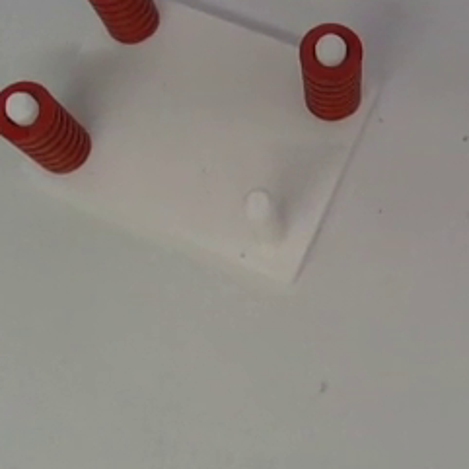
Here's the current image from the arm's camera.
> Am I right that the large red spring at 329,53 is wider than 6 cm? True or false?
False.
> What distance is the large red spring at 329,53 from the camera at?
35.7 cm.
